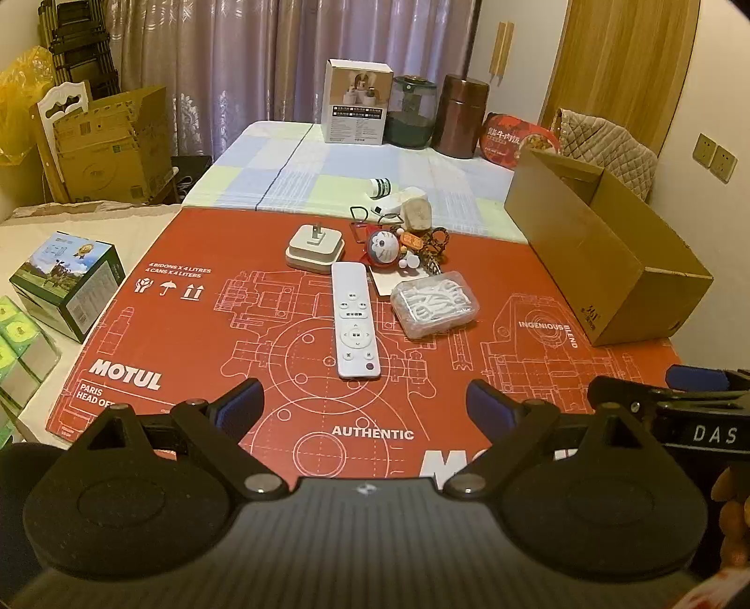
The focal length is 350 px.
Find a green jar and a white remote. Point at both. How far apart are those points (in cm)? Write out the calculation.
Green jar: pixel (413, 113), depth ~ 71.8 cm
White remote: pixel (355, 323), depth ~ 35.1 cm
Offset in the image plane ~ 46.5 cm
Depth offset = 71.8 - 35.1 = 36.7 cm
Total distance = sqrt(offset in the image plane**2 + depth offset**2) = sqrt(46.5**2 + 36.7**2) = 59.2 cm
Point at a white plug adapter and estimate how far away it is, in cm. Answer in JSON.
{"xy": [315, 247], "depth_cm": 40.7}
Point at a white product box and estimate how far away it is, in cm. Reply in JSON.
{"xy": [357, 101], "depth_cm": 69.0}
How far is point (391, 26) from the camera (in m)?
1.212
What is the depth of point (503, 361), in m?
0.356
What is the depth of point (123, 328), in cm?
32.2
